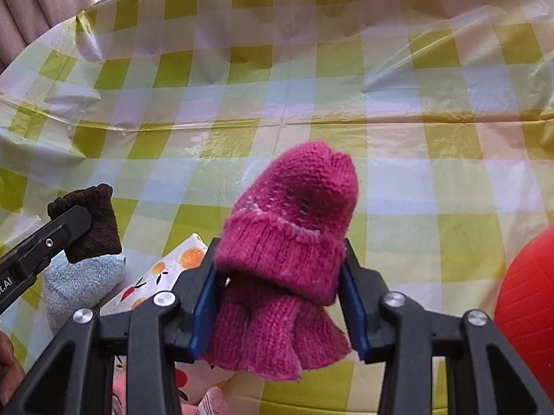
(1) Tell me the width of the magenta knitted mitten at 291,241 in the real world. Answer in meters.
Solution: 0.042m
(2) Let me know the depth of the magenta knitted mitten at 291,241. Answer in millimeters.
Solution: 88mm
